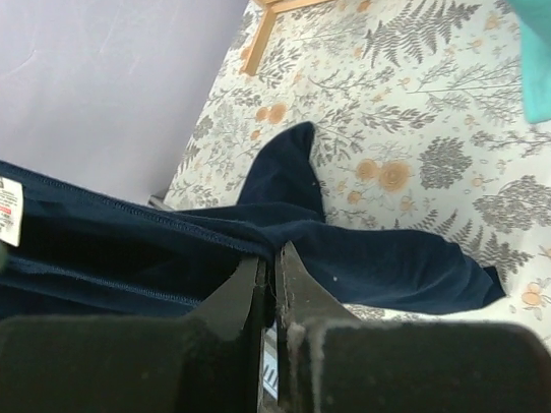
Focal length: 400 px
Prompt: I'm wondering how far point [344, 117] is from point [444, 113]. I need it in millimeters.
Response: 145 mm

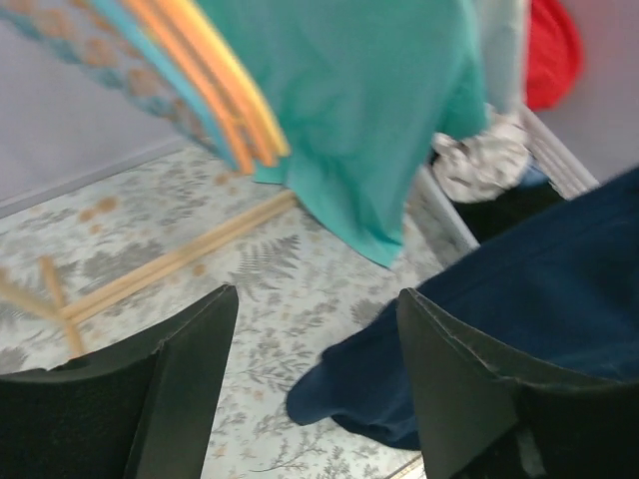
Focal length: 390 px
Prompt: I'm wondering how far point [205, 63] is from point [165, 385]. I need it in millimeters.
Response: 229 mm

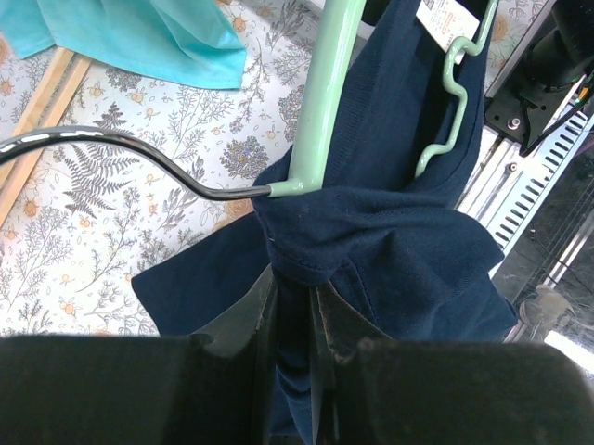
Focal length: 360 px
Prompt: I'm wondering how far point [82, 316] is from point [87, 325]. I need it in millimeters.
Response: 15 mm

